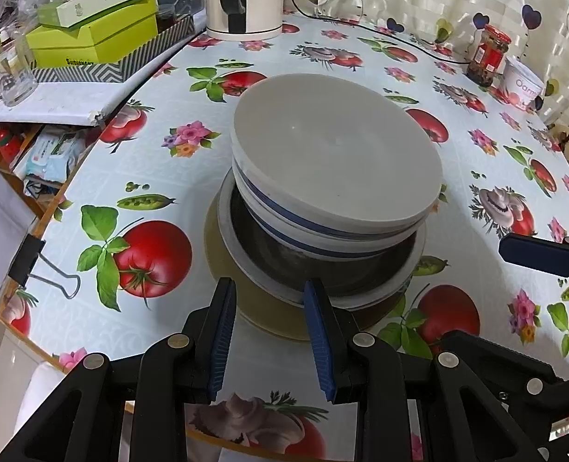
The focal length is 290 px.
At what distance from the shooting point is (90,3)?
0.232 metres

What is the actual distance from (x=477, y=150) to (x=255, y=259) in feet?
1.117

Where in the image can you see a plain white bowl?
(335, 154)

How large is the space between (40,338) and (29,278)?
0.195ft

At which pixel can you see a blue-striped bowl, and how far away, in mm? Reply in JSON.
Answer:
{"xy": [307, 228], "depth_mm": 111}

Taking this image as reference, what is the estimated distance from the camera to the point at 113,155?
253 millimetres

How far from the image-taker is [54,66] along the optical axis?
33.6 centimetres

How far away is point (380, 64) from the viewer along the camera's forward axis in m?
0.402

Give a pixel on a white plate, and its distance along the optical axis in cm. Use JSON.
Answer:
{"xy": [367, 297], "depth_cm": 13.8}

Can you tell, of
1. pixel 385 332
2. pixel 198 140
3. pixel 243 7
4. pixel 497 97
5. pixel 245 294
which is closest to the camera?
pixel 245 294

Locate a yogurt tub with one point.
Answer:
(525, 86)

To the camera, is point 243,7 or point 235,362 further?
point 243,7

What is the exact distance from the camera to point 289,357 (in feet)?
0.578

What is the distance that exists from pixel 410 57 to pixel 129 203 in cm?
55.2

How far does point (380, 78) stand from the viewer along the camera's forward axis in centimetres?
37.2

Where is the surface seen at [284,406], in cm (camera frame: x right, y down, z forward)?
(0.2, 11.3, 15.9)

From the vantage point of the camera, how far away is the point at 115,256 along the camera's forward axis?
0.657 feet

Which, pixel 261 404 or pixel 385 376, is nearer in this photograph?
pixel 385 376

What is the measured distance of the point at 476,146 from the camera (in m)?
0.314

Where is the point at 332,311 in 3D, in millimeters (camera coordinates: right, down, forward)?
(17, 28, 96)

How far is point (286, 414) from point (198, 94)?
34.3cm

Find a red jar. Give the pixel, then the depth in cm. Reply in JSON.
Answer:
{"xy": [488, 56], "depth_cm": 38.1}

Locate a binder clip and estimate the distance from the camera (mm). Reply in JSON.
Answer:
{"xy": [38, 260], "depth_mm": 187}
